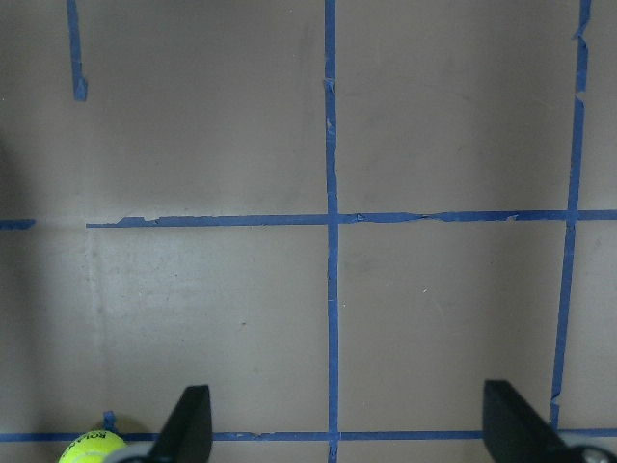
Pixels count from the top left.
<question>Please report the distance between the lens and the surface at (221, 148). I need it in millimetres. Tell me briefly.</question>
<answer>The surface at (221, 148) appears at a camera distance of 437 mm.</answer>
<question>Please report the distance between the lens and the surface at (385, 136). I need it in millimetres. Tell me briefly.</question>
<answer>The surface at (385, 136) appears at a camera distance of 434 mm.</answer>
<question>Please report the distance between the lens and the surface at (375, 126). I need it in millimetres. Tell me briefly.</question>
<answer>The surface at (375, 126) appears at a camera distance of 432 mm.</answer>
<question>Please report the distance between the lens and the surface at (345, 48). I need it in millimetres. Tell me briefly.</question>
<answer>The surface at (345, 48) appears at a camera distance of 421 mm.</answer>
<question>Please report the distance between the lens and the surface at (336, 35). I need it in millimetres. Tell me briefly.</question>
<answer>The surface at (336, 35) appears at a camera distance of 419 mm.</answer>
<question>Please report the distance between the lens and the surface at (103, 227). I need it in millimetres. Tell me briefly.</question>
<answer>The surface at (103, 227) appears at a camera distance of 452 mm.</answer>
